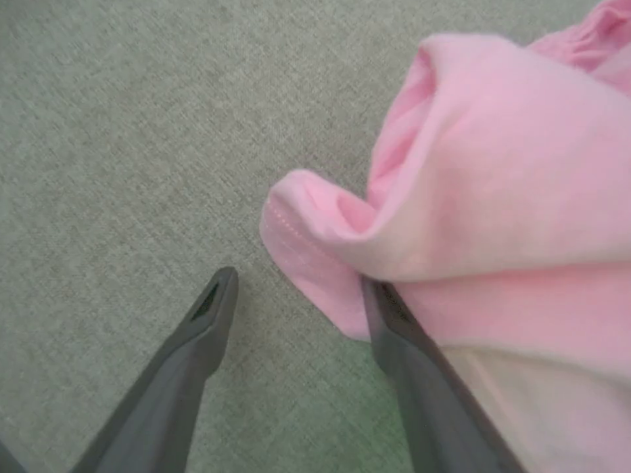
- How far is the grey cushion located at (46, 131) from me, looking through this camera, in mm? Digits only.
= 106
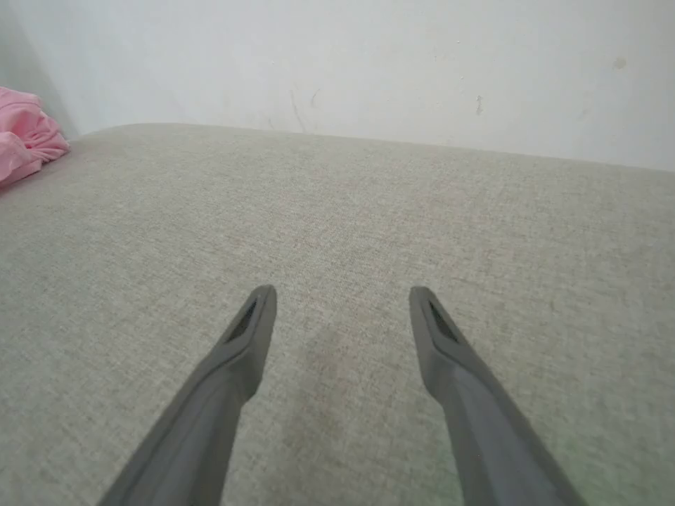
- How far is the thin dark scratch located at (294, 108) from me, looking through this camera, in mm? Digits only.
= 524
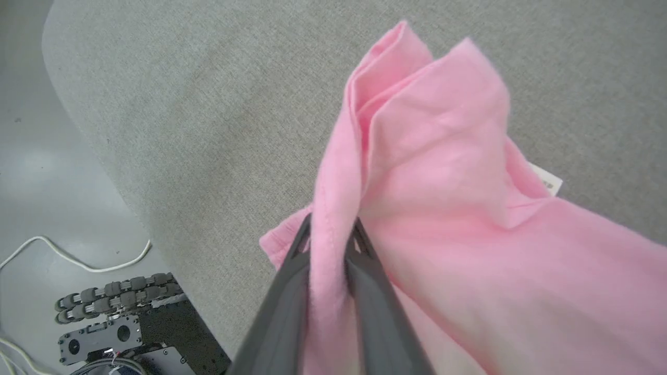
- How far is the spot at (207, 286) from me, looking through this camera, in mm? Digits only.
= 185
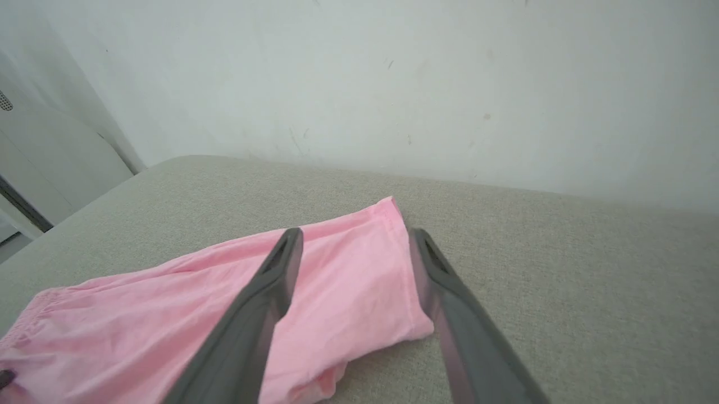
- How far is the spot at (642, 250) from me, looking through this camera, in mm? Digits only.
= 249
